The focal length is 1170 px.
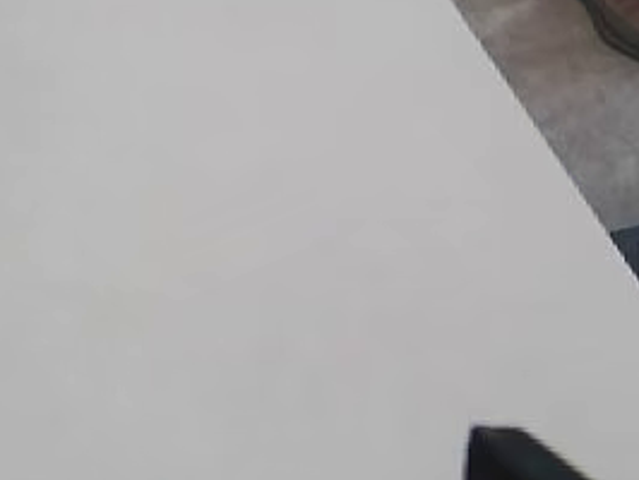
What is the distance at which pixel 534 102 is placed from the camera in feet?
6.181

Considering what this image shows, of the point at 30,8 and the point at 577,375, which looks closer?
the point at 577,375

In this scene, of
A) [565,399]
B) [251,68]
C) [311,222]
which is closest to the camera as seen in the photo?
[565,399]

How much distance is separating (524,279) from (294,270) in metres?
0.089

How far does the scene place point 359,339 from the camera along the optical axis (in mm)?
443

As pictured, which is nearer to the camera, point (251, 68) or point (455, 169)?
point (455, 169)

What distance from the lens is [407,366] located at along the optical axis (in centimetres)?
43.5

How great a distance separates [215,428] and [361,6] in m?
0.261

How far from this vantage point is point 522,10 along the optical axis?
80.73 inches

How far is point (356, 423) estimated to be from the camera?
0.416 meters

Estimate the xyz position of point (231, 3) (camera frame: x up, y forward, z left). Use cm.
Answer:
(11.8, 58.5, 4.4)

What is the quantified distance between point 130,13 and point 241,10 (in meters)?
0.055

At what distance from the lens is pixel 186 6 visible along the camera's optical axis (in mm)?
584

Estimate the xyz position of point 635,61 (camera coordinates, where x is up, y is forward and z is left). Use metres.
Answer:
(0.287, 1.969, -0.502)

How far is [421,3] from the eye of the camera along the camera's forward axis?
59.2 centimetres

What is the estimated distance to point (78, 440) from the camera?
40.4 centimetres

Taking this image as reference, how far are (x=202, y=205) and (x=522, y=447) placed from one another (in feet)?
1.248

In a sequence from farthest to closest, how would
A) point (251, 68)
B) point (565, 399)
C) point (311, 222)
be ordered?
point (251, 68)
point (311, 222)
point (565, 399)

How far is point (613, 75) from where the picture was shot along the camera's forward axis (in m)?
1.942

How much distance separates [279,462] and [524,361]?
10.1cm

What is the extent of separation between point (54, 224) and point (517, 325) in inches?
7.42

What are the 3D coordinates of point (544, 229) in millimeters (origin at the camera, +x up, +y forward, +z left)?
(4, 488, -90)
